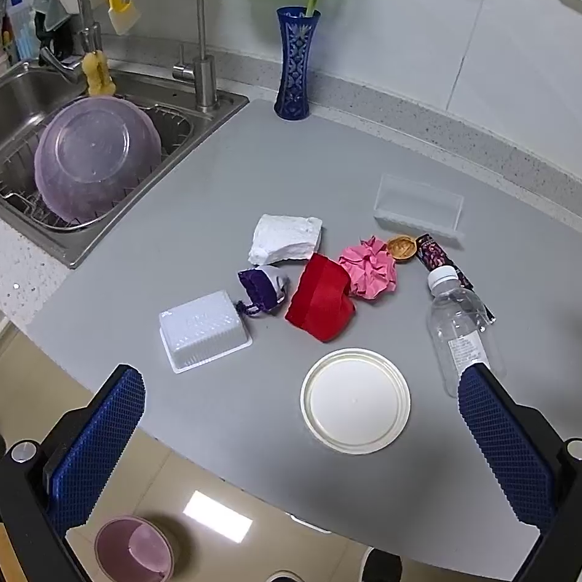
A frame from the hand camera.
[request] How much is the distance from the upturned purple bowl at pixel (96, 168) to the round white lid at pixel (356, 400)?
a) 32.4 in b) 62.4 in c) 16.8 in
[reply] c
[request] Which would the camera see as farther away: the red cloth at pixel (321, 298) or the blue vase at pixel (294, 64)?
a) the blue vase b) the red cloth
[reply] a
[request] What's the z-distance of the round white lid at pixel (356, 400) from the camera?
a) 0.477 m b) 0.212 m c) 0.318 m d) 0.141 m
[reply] c
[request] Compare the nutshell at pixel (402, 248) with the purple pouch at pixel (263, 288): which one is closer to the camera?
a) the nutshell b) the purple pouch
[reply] b
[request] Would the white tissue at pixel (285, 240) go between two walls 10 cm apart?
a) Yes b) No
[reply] a
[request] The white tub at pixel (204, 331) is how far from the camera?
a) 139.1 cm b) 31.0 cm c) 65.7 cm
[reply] b
